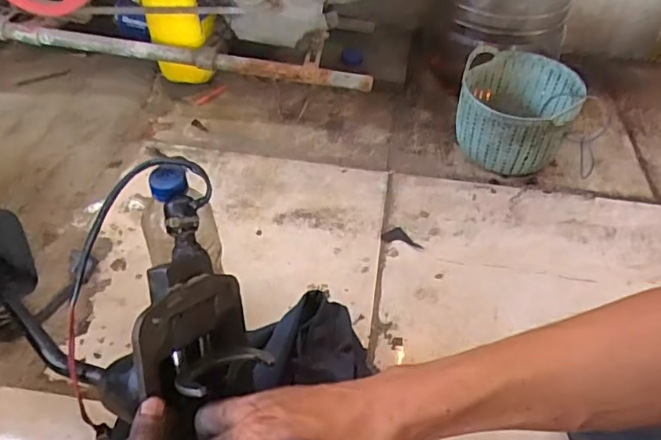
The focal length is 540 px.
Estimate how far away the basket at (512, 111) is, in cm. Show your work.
Edges: (514, 49), (514, 177)
Real span ≈ 19.9 cm
Apparent span = 177 - 49 = 128 px
Depth = focal length · real span / apparent span = 540 · 19.9 / 128 = 84.0 cm
